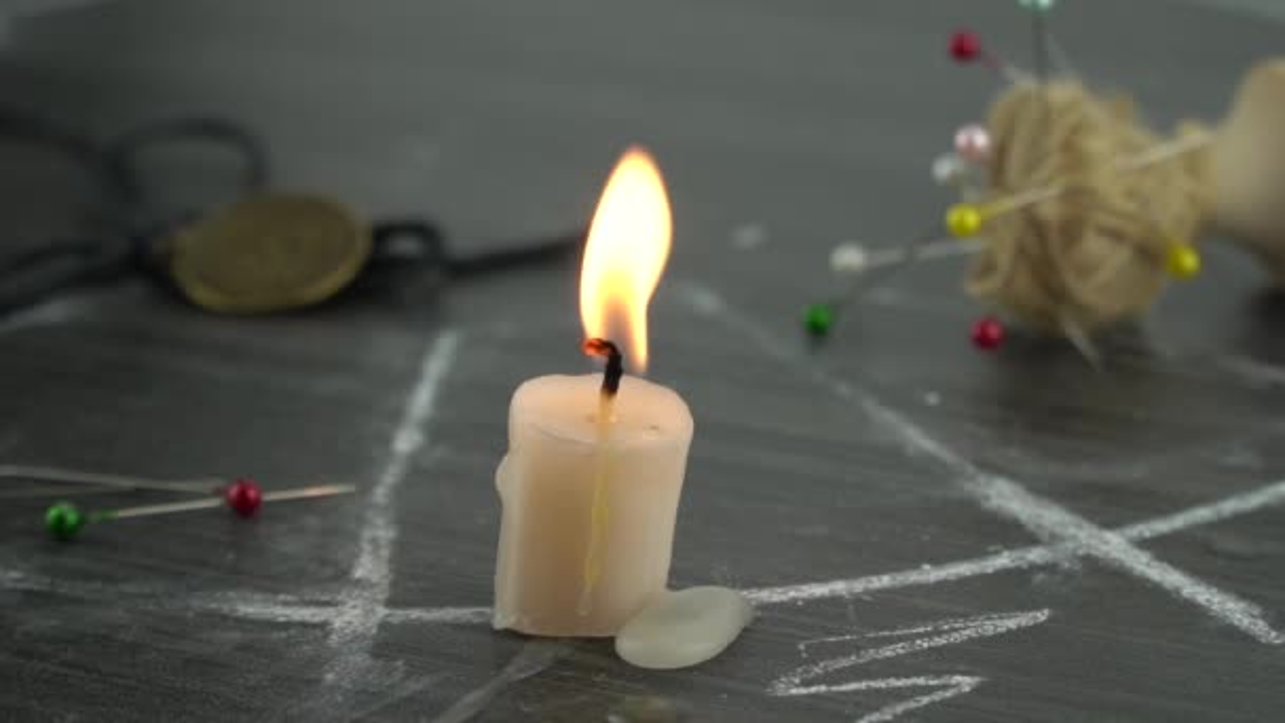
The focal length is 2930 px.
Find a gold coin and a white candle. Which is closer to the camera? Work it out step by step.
Gold coin: pixel (269, 254), depth ~ 43.6 cm
White candle: pixel (597, 445), depth ~ 31.7 cm
Depths: 31.7 < 43.6
Closer: white candle
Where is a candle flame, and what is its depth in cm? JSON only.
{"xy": [626, 254], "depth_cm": 33.3}
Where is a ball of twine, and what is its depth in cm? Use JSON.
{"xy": [1081, 208], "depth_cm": 41.1}
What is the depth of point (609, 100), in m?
0.549
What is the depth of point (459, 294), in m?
0.441
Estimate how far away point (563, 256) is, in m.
0.462
